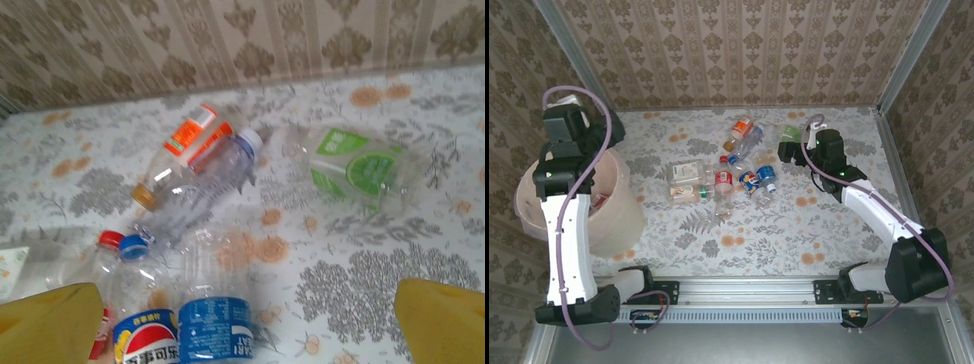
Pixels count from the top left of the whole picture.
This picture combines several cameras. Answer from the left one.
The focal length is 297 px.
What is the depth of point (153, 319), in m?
0.258
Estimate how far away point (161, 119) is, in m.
0.502
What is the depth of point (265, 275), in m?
0.304
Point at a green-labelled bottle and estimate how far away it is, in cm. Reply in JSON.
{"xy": [352, 168], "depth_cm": 28.0}
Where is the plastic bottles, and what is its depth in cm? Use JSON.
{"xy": [201, 140], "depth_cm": 36.8}
